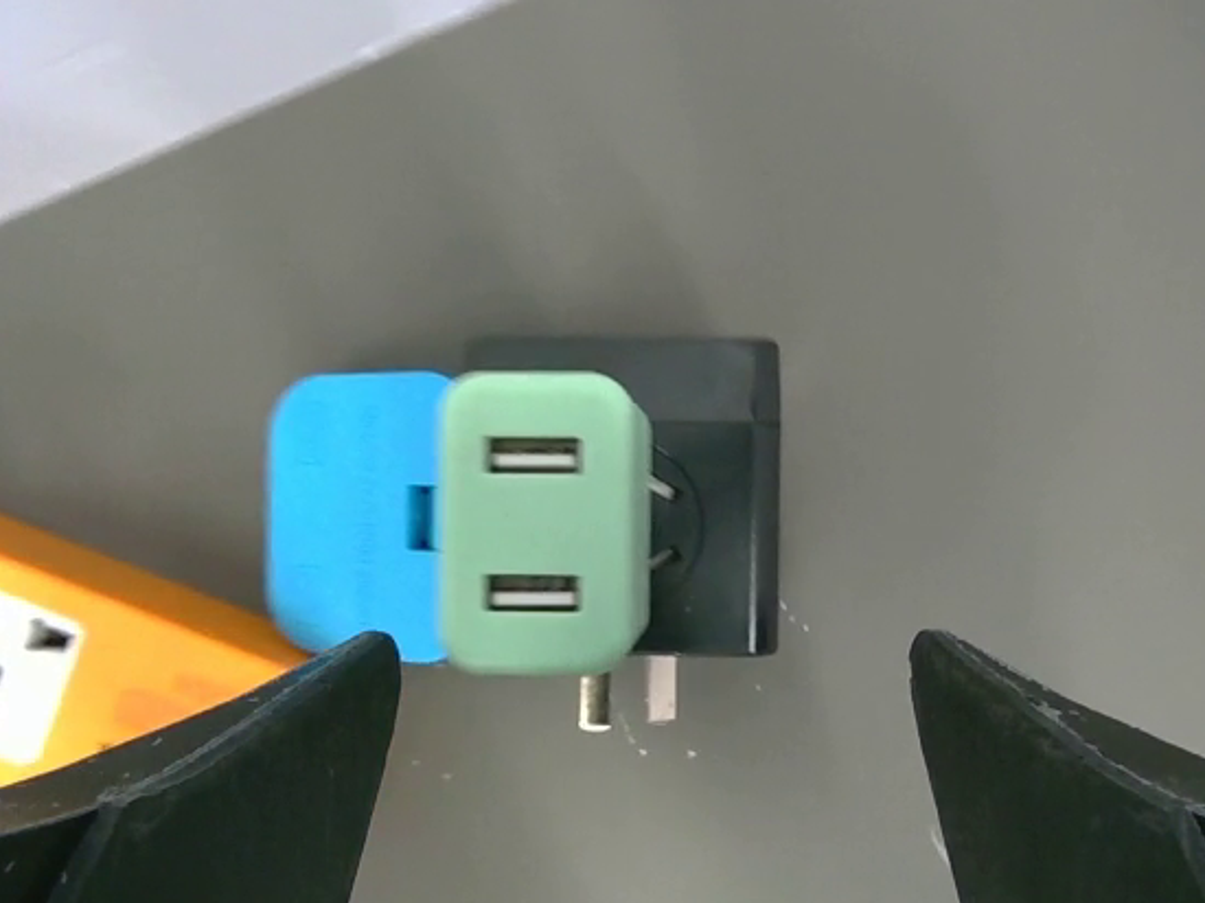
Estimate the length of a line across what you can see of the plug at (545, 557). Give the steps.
Physical size ≈ 3.8 cm
Edge pixels: (545, 373), (545, 673)
Size in the image = 673 − 373 = 300 px
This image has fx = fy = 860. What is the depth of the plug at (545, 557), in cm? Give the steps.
Distance from the camera = focal length × physical size ÷ size in the image = 860 × 3.8 ÷ 300 = 10.9 cm
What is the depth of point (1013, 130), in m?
0.212
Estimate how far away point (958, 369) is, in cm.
21.3
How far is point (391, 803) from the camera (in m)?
0.218
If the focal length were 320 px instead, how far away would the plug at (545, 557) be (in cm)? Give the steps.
Distance from the camera = focal length × physical size ÷ size in the image = 320 × 3.8 ÷ 300 = 4.1 cm
